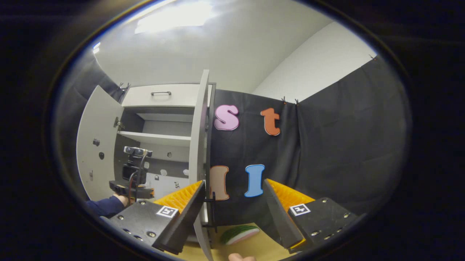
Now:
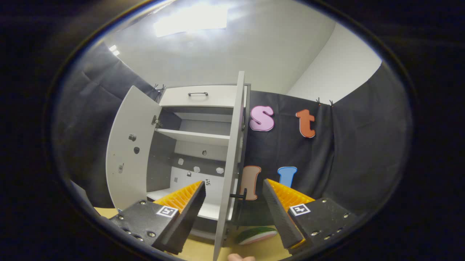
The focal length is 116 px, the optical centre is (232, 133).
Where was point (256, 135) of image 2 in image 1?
[221, 134]
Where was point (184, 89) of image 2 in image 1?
[147, 88]
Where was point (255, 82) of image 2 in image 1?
[221, 81]
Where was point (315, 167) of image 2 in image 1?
[283, 163]
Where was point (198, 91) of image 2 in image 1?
[162, 90]
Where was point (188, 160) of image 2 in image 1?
[154, 163]
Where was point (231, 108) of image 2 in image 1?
[192, 108]
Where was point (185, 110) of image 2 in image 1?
[147, 111]
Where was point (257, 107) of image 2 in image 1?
[221, 106]
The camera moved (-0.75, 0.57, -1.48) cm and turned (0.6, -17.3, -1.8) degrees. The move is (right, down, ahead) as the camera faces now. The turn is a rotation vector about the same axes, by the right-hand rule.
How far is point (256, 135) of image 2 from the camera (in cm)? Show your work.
Same point in image 1: (221, 134)
Lens distortion: small
With the camera's turn undone = (221, 134) rotated by (-0.6, 17.3, 1.8) degrees = (256, 135)
Parallax in x = 256 - 256 = 0 px, too small to triangulate
Depth by eye ~ 82.1 cm
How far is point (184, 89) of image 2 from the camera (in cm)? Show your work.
Same point in image 1: (147, 88)
Lens distortion: too large to triangulate
Depth by eye ~ 59.2 cm
